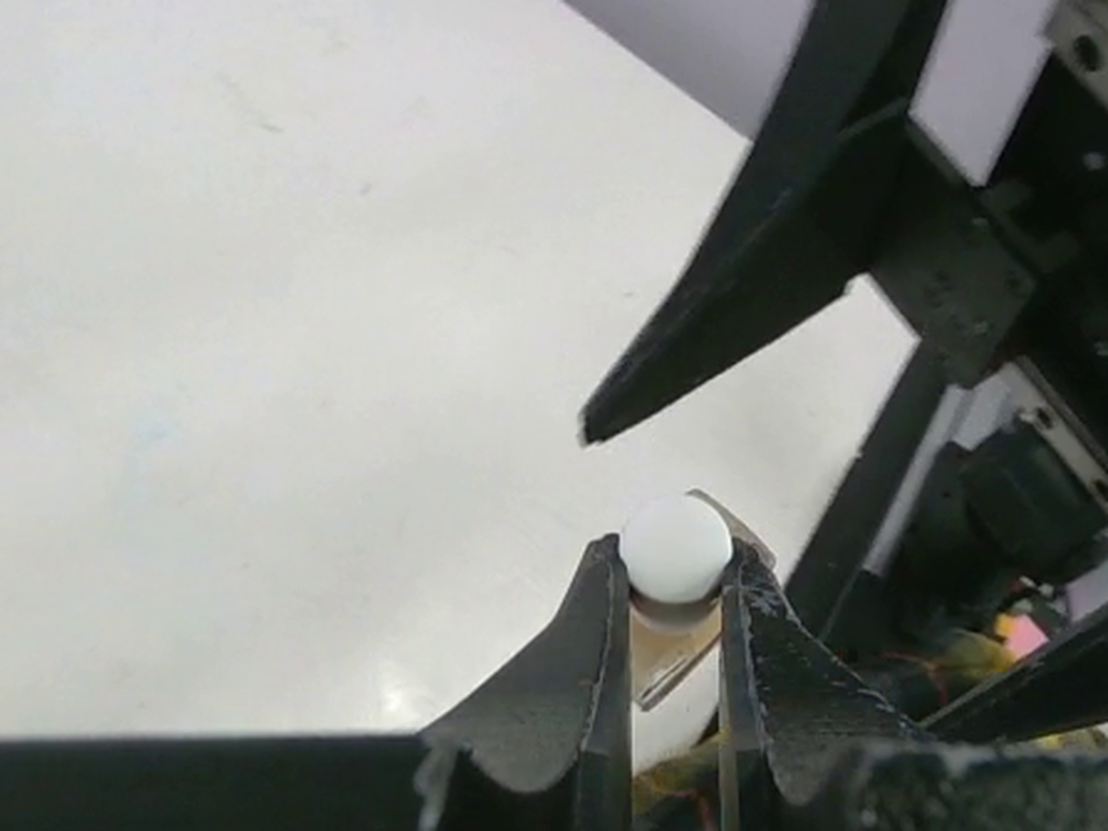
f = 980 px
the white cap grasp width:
15 millimeters
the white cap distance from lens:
133 millimeters
